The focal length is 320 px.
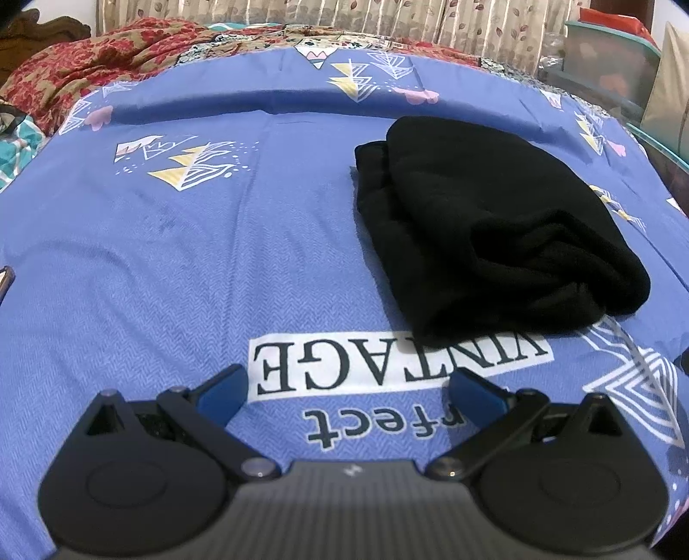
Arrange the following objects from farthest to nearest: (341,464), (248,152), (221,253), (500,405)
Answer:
(248,152) > (221,253) > (500,405) > (341,464)

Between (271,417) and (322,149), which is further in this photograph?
(322,149)

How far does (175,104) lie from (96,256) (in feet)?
1.272

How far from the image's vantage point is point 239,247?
0.609ft

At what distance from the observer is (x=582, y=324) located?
15.8cm

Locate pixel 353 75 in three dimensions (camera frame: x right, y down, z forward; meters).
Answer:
(0.000, -0.365, 0.442)

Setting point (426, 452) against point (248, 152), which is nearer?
point (426, 452)

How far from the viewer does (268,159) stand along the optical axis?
0.286m

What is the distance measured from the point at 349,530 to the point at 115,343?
0.468ft

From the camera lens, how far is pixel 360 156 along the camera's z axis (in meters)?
0.267

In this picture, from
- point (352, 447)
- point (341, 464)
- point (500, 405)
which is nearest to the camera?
point (341, 464)

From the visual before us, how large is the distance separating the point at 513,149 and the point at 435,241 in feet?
0.433

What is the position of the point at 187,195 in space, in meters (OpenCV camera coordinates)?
(-0.130, -0.080, 0.221)

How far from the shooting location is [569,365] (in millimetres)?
148

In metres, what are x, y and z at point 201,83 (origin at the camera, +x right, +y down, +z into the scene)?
(-0.256, -0.360, 0.412)

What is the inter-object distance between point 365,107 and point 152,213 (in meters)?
0.376

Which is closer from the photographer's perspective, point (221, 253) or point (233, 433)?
point (233, 433)

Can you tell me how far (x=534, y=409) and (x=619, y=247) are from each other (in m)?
0.134

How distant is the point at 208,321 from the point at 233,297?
0.019 m

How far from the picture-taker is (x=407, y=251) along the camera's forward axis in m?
0.160

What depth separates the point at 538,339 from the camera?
0.160 meters

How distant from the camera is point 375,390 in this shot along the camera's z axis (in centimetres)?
13.4

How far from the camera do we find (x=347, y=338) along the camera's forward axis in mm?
151
